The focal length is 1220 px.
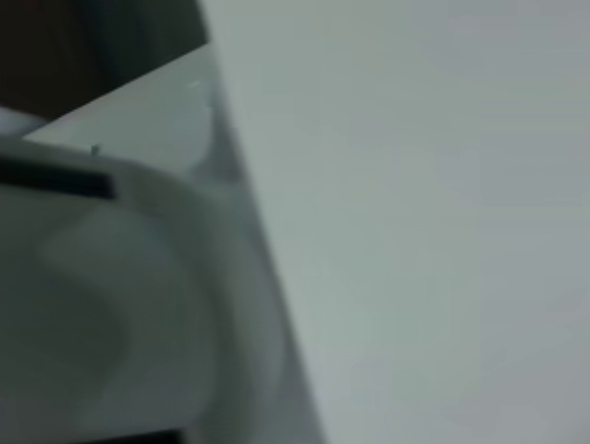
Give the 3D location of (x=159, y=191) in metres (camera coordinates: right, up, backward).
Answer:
(-0.080, 0.018, -0.723)

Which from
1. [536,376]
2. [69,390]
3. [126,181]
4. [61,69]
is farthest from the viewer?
[61,69]

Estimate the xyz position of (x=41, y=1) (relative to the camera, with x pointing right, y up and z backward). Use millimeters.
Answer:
(-231, 201, -1115)

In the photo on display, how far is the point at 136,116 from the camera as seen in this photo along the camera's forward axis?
864 mm

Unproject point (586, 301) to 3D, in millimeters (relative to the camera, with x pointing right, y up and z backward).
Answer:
(51, -14, -219)

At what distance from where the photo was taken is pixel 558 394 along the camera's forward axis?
0.22 m

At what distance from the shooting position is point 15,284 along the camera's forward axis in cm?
59.1

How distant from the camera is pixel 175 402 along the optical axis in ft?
2.20

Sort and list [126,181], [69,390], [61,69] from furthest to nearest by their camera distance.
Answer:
[61,69] > [126,181] > [69,390]

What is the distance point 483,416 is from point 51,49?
0.92 m

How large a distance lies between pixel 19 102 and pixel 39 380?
0.47m

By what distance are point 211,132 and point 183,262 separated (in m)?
0.13

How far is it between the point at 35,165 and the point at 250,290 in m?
0.16

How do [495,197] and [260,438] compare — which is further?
[260,438]

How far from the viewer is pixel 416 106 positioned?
23.5cm

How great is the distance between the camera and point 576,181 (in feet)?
0.72

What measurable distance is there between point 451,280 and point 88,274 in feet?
1.46

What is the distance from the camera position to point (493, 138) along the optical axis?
22.8 centimetres

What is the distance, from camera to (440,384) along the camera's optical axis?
0.756ft

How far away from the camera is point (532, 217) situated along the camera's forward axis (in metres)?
0.22

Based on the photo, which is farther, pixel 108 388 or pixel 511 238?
pixel 108 388

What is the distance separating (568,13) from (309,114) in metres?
0.05

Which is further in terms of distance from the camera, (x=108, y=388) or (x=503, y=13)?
(x=108, y=388)
